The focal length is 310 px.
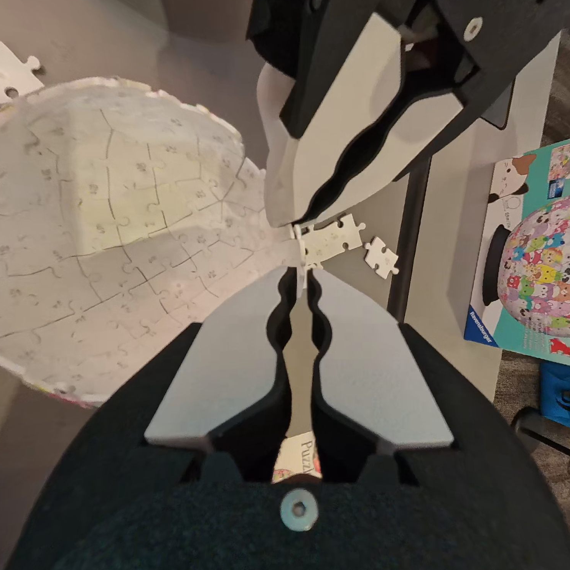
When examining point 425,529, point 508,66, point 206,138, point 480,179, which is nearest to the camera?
point 425,529

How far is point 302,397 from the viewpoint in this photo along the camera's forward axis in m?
0.25

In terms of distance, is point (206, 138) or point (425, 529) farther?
point (206, 138)

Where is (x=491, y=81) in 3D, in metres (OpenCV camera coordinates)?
(0.081, -0.079, 0.118)

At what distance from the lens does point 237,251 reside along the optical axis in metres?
0.19

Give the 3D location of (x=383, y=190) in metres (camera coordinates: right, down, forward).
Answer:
(0.088, -0.082, 0.270)

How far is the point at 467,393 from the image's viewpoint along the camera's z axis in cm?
7.0

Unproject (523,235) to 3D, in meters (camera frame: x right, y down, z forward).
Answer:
(0.226, -0.046, 0.279)

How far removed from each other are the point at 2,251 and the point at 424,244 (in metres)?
0.29

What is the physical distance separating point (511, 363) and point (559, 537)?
1722 mm

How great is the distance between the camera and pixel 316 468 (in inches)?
10.20

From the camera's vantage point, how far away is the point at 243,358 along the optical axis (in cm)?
8.2

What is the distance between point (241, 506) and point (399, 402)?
0.04 m

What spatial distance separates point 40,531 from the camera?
50 mm

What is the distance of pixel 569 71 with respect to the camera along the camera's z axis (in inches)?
55.82

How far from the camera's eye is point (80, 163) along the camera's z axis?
14.8 centimetres

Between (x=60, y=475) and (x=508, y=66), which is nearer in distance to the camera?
(x=60, y=475)

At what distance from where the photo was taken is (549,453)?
60.98 inches

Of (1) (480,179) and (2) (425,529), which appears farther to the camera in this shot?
(1) (480,179)

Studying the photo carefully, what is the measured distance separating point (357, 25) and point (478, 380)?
1.187 feet

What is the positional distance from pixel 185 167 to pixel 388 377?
144mm

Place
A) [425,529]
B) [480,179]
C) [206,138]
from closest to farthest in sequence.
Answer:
[425,529]
[206,138]
[480,179]

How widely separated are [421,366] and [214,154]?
133 millimetres
